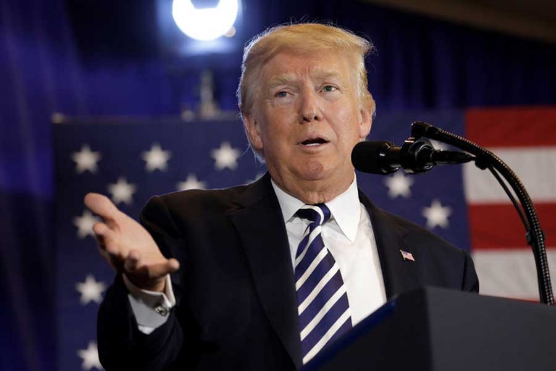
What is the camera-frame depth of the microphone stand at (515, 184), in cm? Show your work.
Opposite edges: (413, 123), (553, 302)
Real span across the line of sight ≈ 26.5 cm
Span in the image = √((553 - 413)² + (302 - 123)²) = 227 px
Focal length ≈ 2680 px
Distance = focal length · real span / span in the image = 2680 · 26.5 / 227 = 312.9 cm
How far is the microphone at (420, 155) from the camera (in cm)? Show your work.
Opposite edges: (352, 162), (475, 157)
Real span across the line of sight ≈ 14.4 cm
Span in the image = √((475 - 352)² + (162 - 157)²) = 123 px
Distance = focal length · real span / span in the image = 2680 · 14.4 / 123 = 313.8 cm
